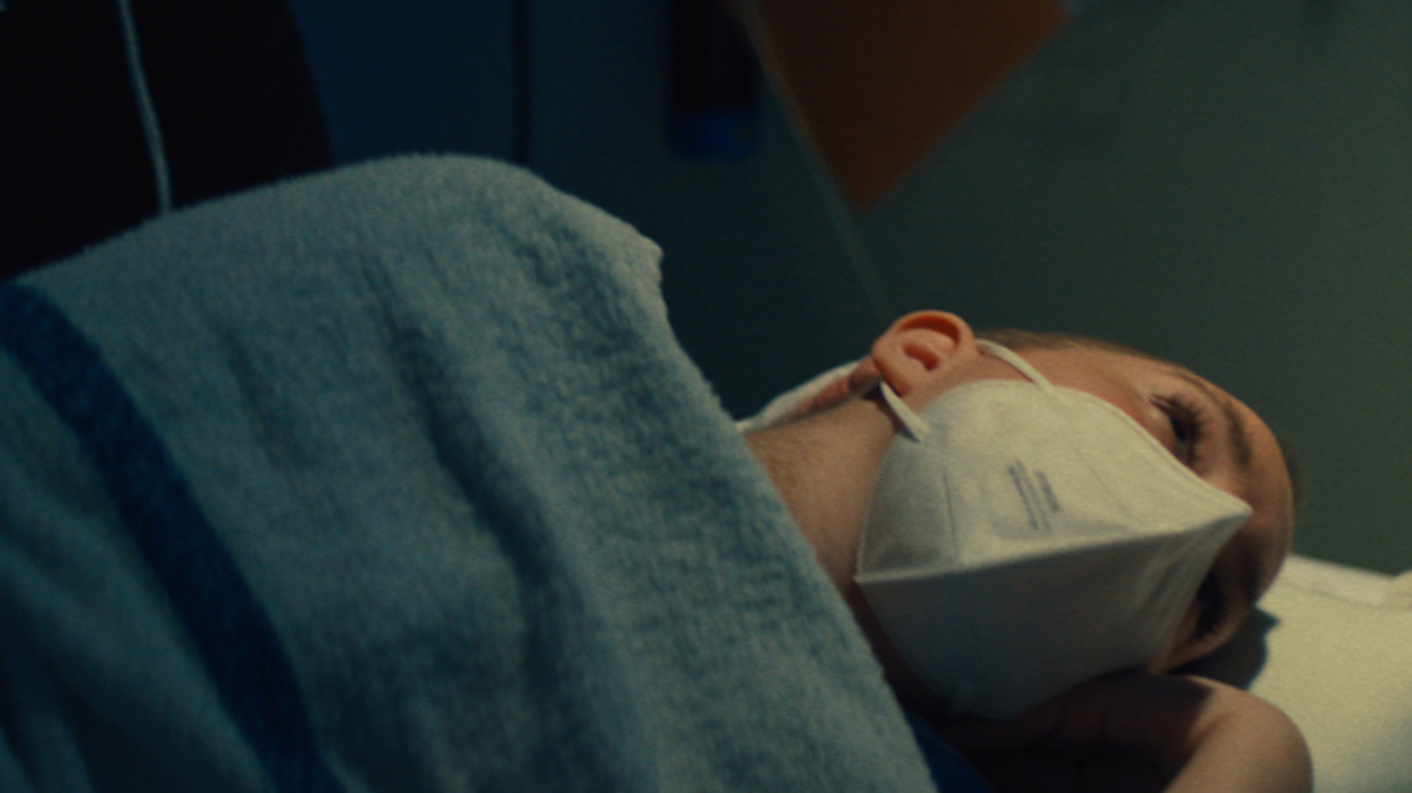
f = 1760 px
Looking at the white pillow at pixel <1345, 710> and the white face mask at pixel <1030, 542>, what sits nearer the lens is the white face mask.
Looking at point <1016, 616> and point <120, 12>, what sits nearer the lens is point <1016, 616>.
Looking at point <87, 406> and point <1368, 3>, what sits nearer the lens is point <87, 406>.
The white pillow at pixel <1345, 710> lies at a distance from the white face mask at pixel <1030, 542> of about 9.0 inches.
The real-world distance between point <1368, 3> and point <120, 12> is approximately 28.3 inches.
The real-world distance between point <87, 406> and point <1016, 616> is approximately 13.9 inches.
